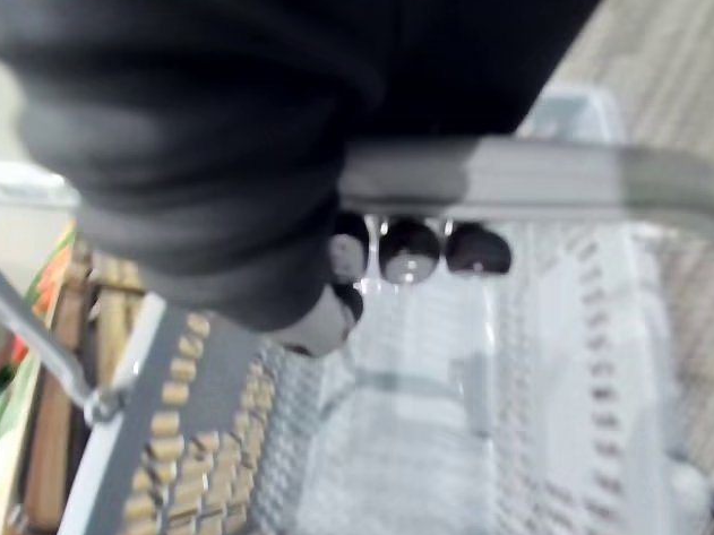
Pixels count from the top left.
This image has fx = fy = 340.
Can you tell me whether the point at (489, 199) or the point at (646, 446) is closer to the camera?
The point at (489, 199) is nearer.
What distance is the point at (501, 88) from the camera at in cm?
Approximately 6.8 centimetres.
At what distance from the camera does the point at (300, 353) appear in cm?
About 9.3 centimetres from the camera.
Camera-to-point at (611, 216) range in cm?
Its depth is about 7.7 centimetres.
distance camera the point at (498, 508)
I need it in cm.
Roughly 28.8 centimetres.
